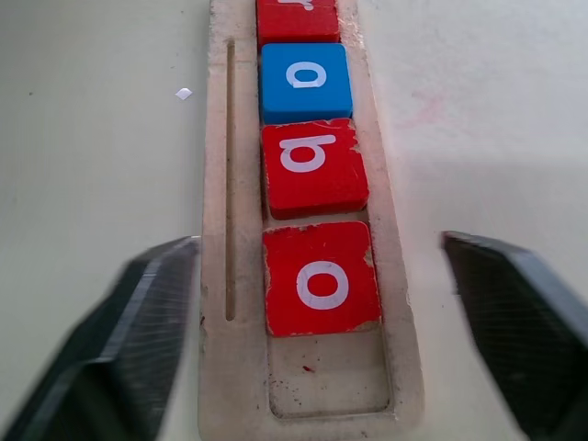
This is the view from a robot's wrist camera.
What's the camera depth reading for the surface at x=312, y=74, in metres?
0.130 metres
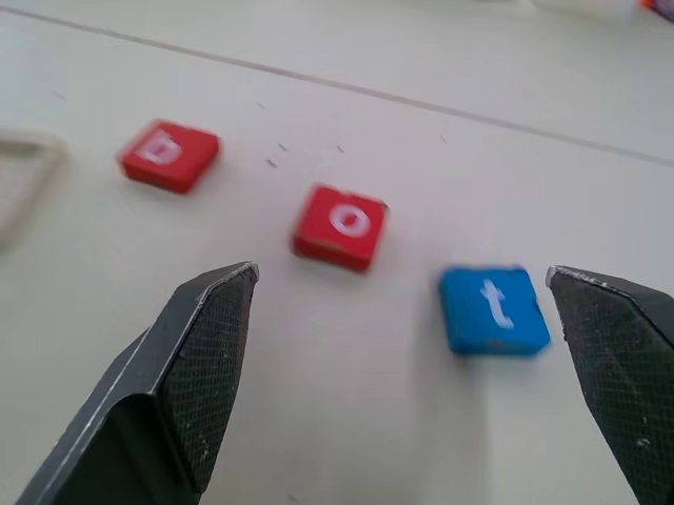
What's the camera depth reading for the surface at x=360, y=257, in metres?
0.146 metres
